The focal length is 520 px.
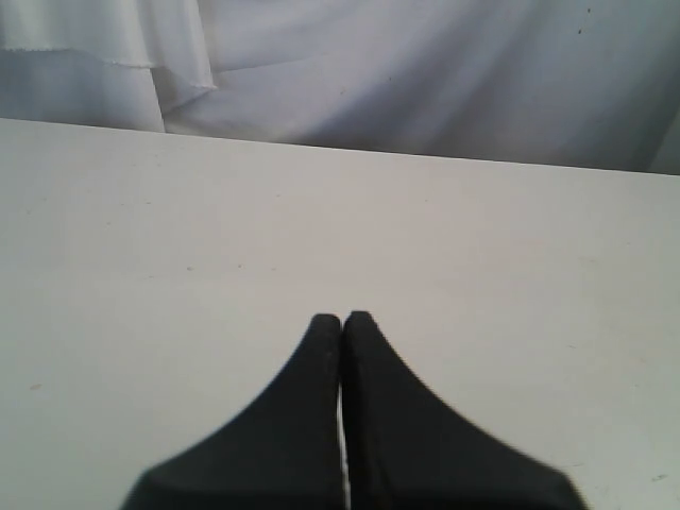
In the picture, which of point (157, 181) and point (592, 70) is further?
point (592, 70)

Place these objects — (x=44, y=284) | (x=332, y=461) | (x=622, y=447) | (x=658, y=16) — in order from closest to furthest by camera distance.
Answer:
(x=332, y=461) < (x=622, y=447) < (x=44, y=284) < (x=658, y=16)

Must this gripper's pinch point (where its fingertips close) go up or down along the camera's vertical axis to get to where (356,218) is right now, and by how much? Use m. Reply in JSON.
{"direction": "up", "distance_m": 0.045}

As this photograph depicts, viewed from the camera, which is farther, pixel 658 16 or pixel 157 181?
pixel 658 16

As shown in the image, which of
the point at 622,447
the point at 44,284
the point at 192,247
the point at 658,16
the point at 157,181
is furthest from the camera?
the point at 658,16

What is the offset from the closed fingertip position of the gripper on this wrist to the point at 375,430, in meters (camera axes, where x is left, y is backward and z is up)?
(-0.003, 0.050, 0.005)

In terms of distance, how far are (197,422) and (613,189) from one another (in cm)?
54.1

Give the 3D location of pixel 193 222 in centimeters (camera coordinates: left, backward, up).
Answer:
(14.2, -51.4, 0.9)

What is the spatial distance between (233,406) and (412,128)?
0.60 m

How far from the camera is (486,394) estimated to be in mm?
346

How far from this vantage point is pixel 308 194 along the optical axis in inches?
22.66

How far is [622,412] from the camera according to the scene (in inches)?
13.36

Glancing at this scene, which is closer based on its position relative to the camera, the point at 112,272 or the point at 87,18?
the point at 112,272

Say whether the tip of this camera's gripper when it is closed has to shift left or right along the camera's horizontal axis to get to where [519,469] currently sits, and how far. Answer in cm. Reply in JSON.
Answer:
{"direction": "right", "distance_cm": 1.8}

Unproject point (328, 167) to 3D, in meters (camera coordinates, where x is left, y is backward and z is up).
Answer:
(0.011, -0.641, 0.079)

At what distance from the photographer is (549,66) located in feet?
2.53

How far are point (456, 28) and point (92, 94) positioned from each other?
0.54m

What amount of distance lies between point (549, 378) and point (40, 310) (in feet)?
1.21

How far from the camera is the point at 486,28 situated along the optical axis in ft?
2.43

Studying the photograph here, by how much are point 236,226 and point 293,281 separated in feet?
0.34

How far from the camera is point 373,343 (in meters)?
0.10

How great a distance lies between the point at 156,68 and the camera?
782 millimetres

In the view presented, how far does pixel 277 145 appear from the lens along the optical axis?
2.271 ft

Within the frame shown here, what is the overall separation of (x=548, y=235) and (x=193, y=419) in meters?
0.38

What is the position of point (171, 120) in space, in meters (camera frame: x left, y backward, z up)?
(0.265, -0.837, 0.176)

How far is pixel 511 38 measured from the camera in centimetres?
74.8

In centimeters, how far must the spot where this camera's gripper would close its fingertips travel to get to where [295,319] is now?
28.5
